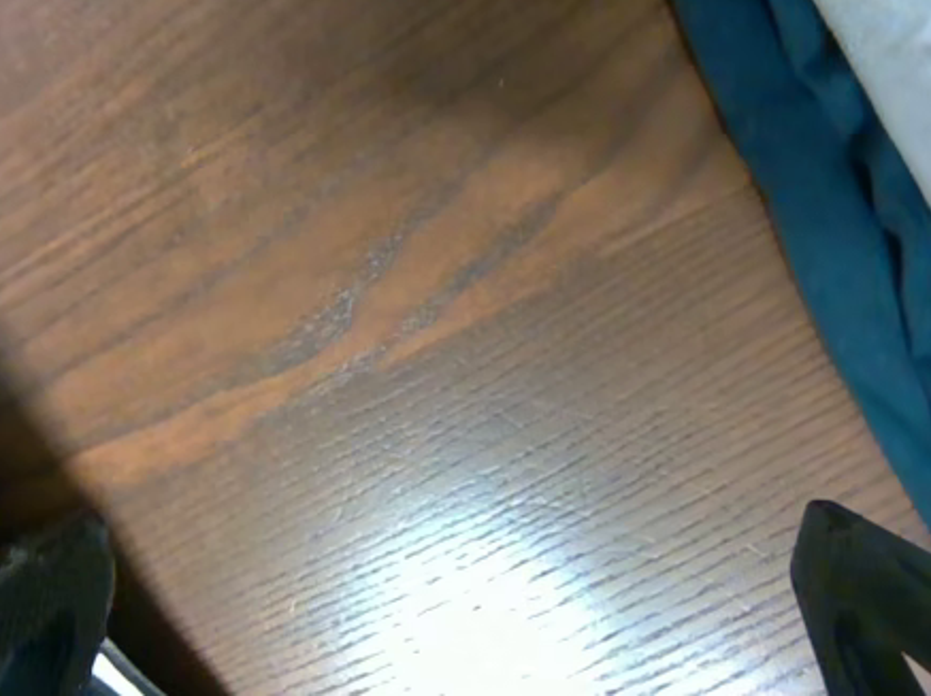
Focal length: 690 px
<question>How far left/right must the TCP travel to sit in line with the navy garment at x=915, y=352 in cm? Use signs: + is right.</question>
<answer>13.1</answer>
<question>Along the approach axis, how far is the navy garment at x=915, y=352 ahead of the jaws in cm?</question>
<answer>9.9</answer>
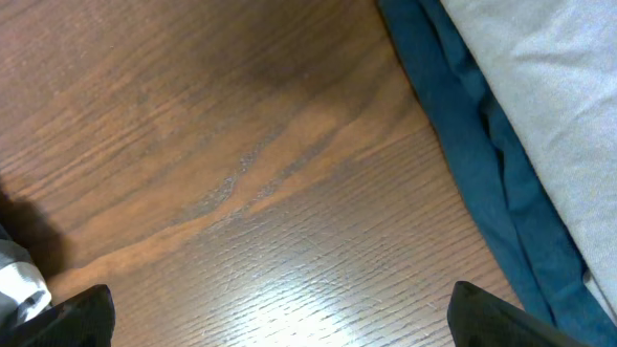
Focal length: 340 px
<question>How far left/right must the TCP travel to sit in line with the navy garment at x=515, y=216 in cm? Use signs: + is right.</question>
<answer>13.4</answer>
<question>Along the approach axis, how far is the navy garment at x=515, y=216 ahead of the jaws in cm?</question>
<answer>9.7</answer>
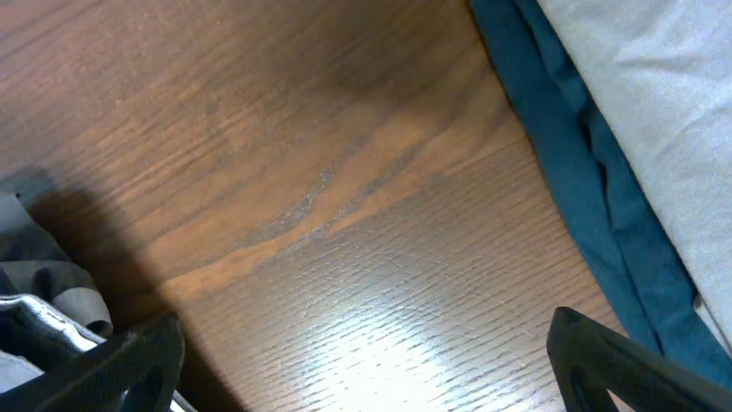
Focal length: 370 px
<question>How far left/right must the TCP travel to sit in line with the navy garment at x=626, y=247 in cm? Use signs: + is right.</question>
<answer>13.7</answer>
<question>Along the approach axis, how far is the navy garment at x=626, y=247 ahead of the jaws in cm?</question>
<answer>9.4</answer>
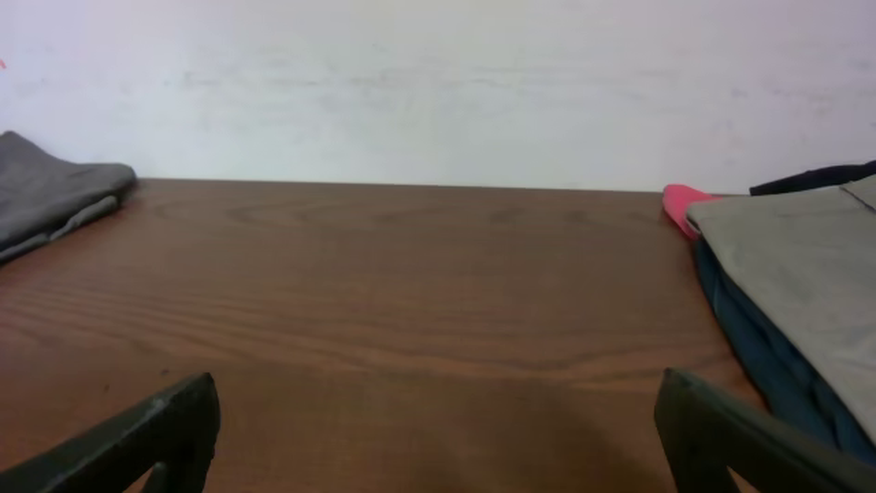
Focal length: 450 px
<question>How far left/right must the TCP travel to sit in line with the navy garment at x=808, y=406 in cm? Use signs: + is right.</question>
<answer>24.1</answer>
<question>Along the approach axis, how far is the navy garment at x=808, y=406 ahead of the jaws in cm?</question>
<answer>14.5</answer>
